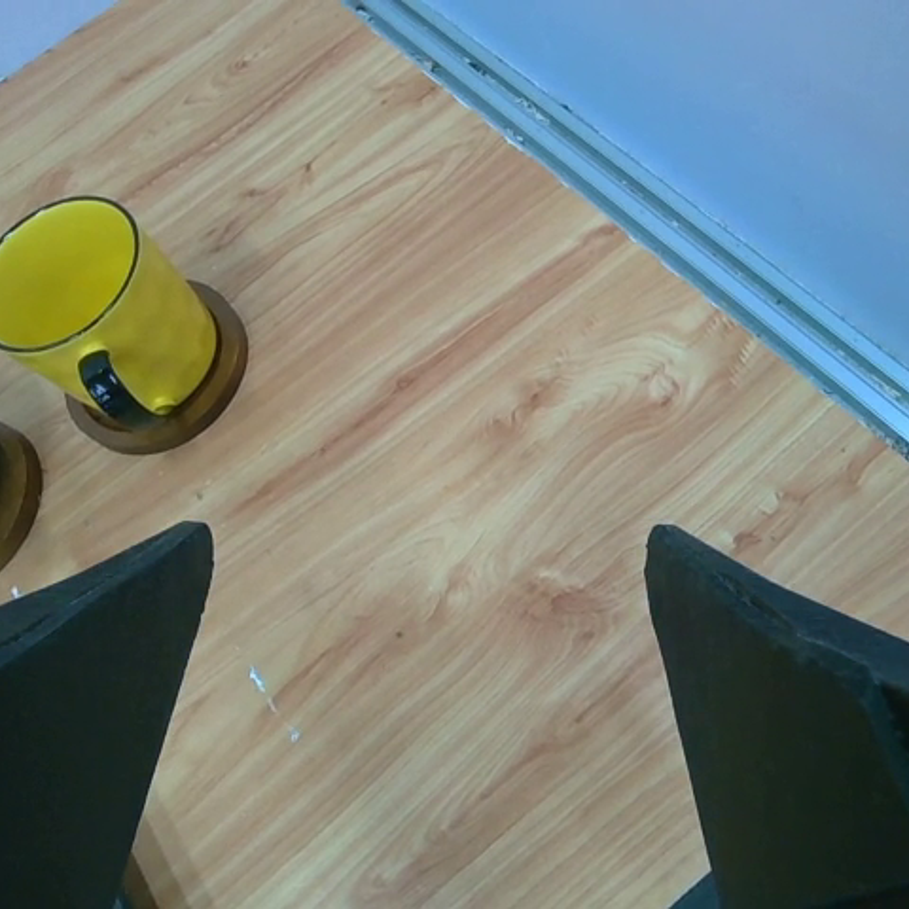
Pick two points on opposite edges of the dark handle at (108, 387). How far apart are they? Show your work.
Actual size ≈ 4.0 cm
Endpoints: (84, 356), (141, 429)
Size in pixels = √((141 − 84)² + (429 − 356)²) = 93 px
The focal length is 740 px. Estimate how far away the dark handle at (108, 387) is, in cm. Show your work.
Distance from the camera = focal length × actual size / size in pixels = 740 × 4.0 / 93 = 31.8 cm
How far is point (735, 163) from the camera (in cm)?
39.7
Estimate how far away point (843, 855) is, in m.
0.076
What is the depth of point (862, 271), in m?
0.370
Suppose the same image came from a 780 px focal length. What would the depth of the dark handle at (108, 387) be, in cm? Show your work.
Distance from the camera = focal length × actual size / size in pixels = 780 × 4.0 / 93 = 33.5 cm
